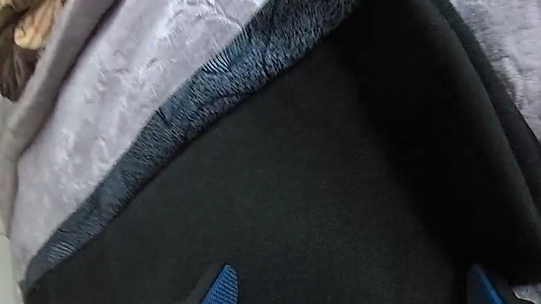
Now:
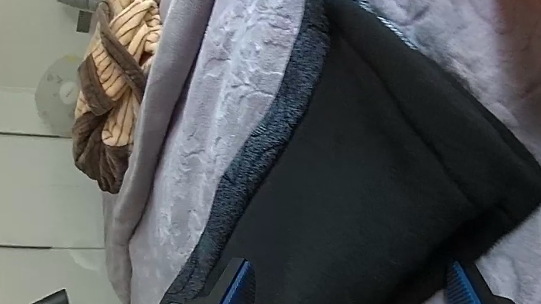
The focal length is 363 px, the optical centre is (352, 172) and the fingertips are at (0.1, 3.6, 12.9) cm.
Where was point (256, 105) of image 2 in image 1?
[214, 31]
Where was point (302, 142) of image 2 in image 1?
[278, 100]
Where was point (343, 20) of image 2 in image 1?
out of view
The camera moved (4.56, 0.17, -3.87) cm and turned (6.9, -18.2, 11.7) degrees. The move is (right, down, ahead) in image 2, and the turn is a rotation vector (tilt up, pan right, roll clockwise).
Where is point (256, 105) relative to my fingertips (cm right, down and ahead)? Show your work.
Same point in image 1: (214, 31)
Lens distortion: too large to triangulate
Depth by eye: about 27.9 cm
Right of the camera: about -7.7 cm
Down from the camera: about -5.4 cm
From the fingertips = (right, down, depth) - fingertips = (-7.7, -5.4, 27.9) - (0.1, 3.6, 12.9) = (-7.8, -9.0, 15.0) cm
Would closing now pinch that exact spot? no
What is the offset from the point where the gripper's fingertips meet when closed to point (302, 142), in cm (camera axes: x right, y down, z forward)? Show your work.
Same point in image 1: (278, 100)
Lens distortion: small
With the camera's turn undone = (278, 100) rotated by (-6.9, 18.2, -11.7) degrees = (386, 150)
Shift in x = 386 - 302 = 84 px
Pixels from centre = 386 - 352 = 34 px
Depth = (focal length * move right - pixels from centre * move ahead) / shift = (363 * 4.56 - 34 * (-3.87)) / 84 = (1655.28 - (-131.58)) / 84 = 1786.86 / 84 = 21.3 cm
Right of the camera = (x - centre x) * depth / focal length = (302 - 352) * 21.3 / 363 = -2.9 cm
Down from the camera = (y - centre y) * depth / focal length = (142 - 172) * 21.3 / 363 = -1.8 cm
From the fingertips = (right, down, depth) - fingertips = (-2.9, -1.8, 21.3) - (0.1, 3.6, 12.9) = (-3.0, -5.4, 8.4) cm
Would closing now pinch that exact spot? no
